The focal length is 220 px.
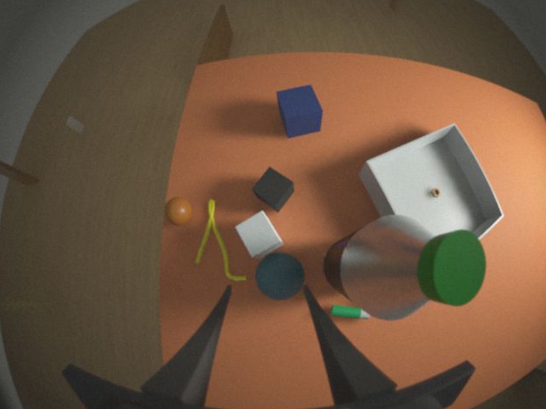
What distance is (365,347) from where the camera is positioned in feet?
0.77

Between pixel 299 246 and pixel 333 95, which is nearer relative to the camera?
pixel 299 246

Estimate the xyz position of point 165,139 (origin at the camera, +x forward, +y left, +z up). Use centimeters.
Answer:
(133.4, 71.5, 43.2)

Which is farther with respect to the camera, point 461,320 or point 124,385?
point 124,385

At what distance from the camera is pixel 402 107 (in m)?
0.32

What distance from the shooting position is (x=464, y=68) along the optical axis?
1251mm

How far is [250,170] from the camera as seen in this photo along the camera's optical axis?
1.037 feet

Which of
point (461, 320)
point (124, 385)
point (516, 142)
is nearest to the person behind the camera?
point (461, 320)

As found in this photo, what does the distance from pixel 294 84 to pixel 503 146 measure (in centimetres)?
45.4

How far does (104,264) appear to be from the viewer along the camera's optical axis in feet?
3.83

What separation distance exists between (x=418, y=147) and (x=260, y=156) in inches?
9.61

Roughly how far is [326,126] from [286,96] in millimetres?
79

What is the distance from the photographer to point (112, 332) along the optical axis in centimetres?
104.1

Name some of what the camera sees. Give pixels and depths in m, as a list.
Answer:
- cube (299, 110): 0.274 m
- block (259, 235): 0.239 m
- battery (348, 312): 0.239 m
- ball (279, 276): 0.220 m
- bottle (394, 267): 0.094 m

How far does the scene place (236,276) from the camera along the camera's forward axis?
277 millimetres

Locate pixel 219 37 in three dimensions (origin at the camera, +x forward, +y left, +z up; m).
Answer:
(1.259, 0.381, 1.191)

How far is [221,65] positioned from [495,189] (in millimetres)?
579

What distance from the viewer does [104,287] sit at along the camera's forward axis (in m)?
1.13
